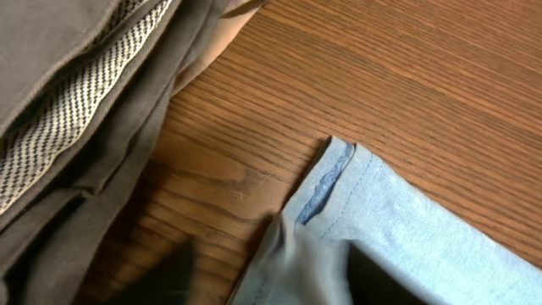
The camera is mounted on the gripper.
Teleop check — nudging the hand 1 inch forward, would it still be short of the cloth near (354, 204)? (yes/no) Yes.
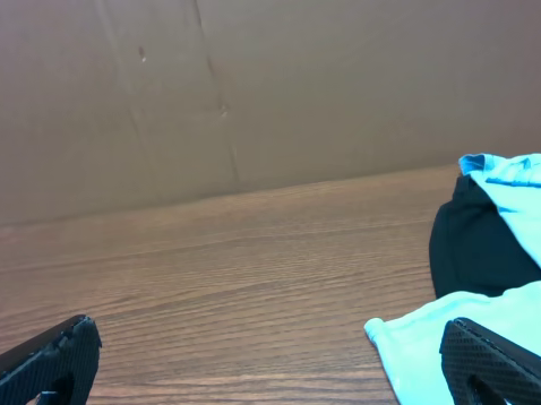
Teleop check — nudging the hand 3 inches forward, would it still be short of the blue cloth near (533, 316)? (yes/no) Yes.
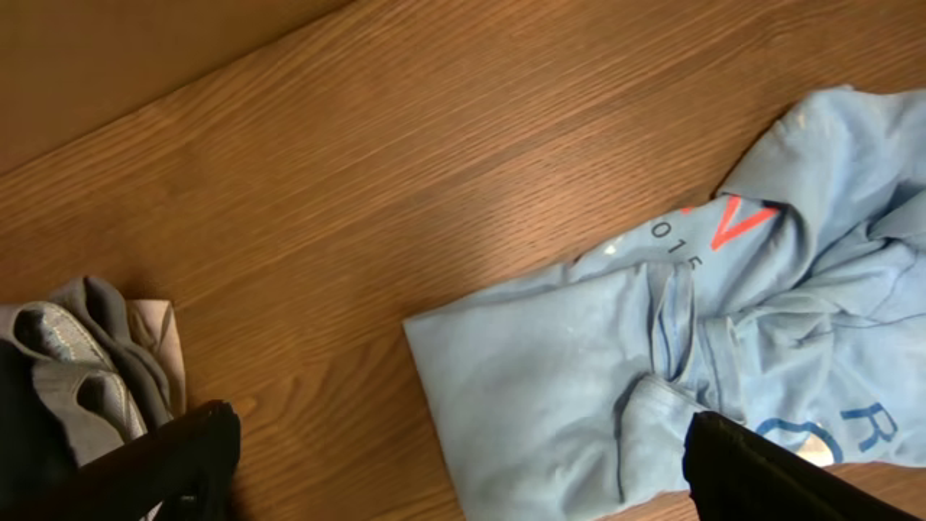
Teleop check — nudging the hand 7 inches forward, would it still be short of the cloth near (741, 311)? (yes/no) Yes.
